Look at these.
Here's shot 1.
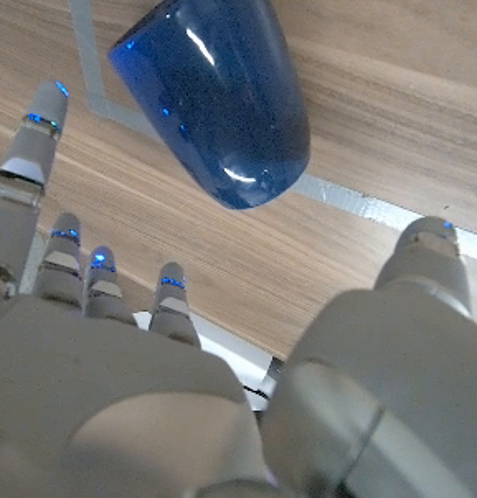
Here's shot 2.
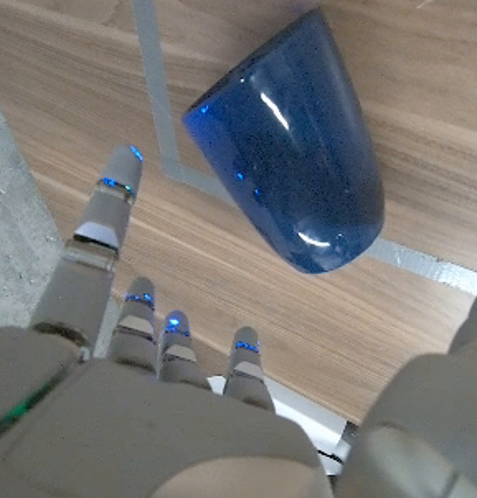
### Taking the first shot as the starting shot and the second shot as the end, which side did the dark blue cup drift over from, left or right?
Left

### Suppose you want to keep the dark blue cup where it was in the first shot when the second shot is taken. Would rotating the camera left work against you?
Yes

